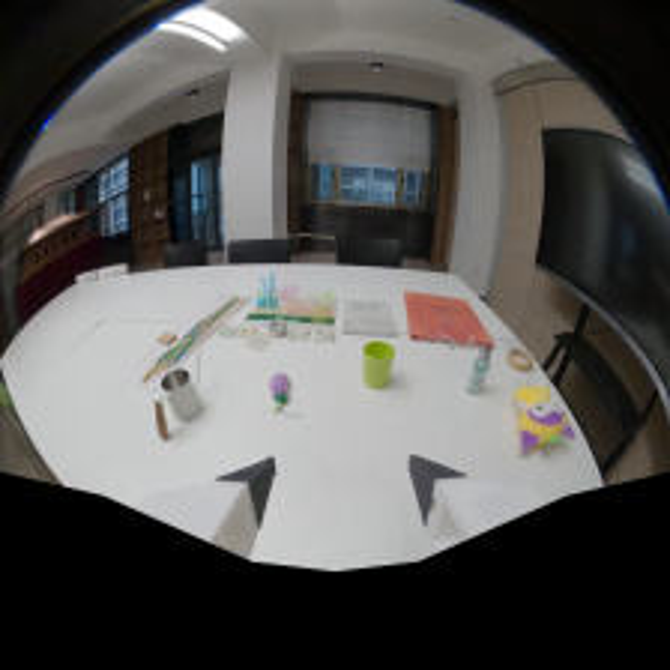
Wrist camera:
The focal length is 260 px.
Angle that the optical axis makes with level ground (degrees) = 31
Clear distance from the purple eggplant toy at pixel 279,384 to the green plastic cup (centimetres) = 16.4
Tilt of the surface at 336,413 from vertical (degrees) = 90
